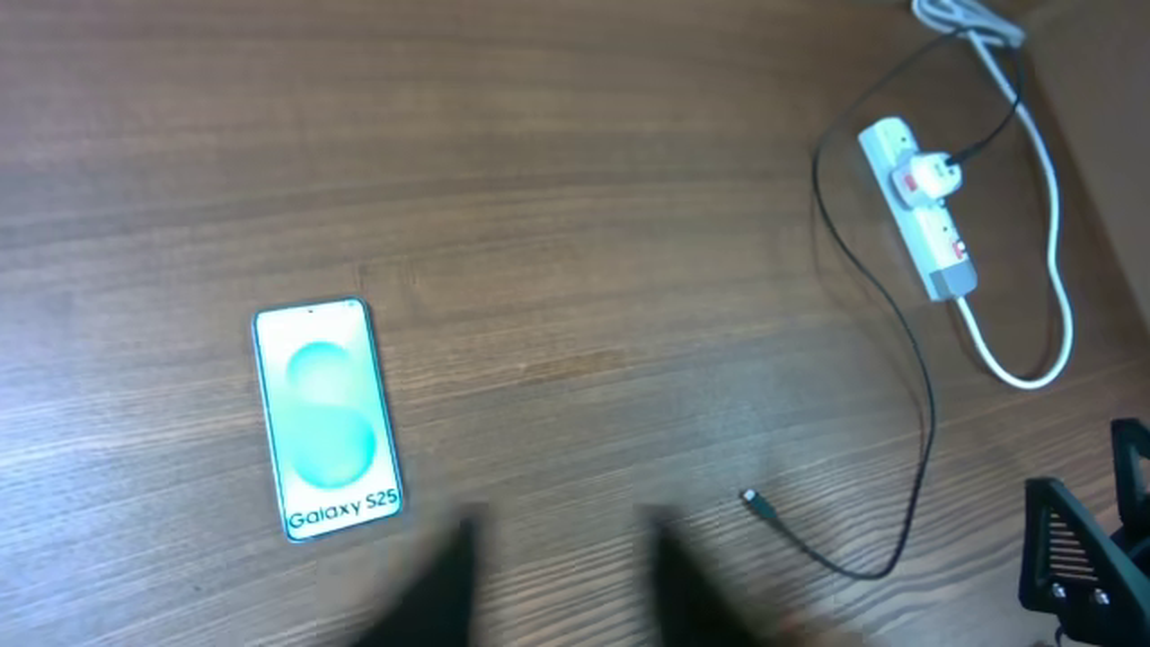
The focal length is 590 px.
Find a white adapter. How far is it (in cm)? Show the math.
Pixel: (917, 177)
Endpoints: (892, 118), (970, 290)
Apparent size = sqrt((970 - 892)**2 + (290 - 118)**2) = 189 px
True size ~ 19.7 cm
Depth = focal length * true size / apparent size = 590 * 19.7 / 189 = 61.5 cm
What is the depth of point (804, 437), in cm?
50.2
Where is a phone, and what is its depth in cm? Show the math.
Pixel: (317, 365)
Endpoints: (308, 303), (345, 527)
Apparent size = sqrt((345 - 308)**2 + (527 - 303)**2) = 227 px
True size ~ 14.4 cm
Depth = focal length * true size / apparent size = 590 * 14.4 / 227 = 37.4 cm
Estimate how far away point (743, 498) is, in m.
0.466
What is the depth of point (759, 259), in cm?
53.6
